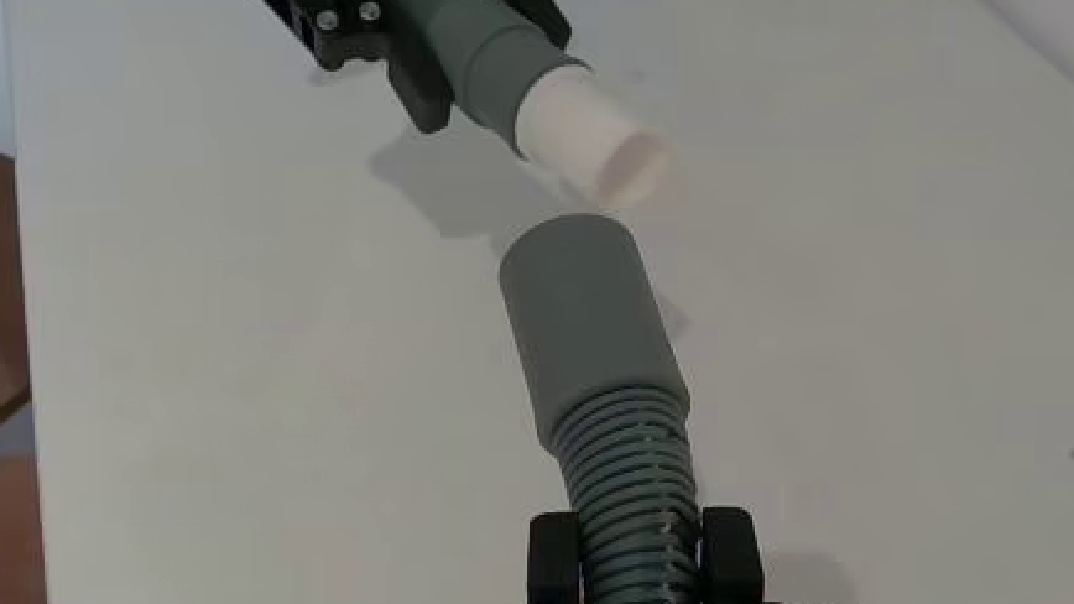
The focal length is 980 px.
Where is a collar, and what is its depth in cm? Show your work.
Pixel: (580, 323)
Edge pixels: (519, 350), (657, 303)
Size in the image = √((657 - 519)² + (350 - 303)²) = 146 px
Real size ≈ 2.7 cm
Depth = focal length · real size / size in the image = 980 · 2.7 / 146 = 18.1 cm
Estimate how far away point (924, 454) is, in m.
0.314
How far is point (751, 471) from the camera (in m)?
0.310
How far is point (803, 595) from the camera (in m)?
0.284
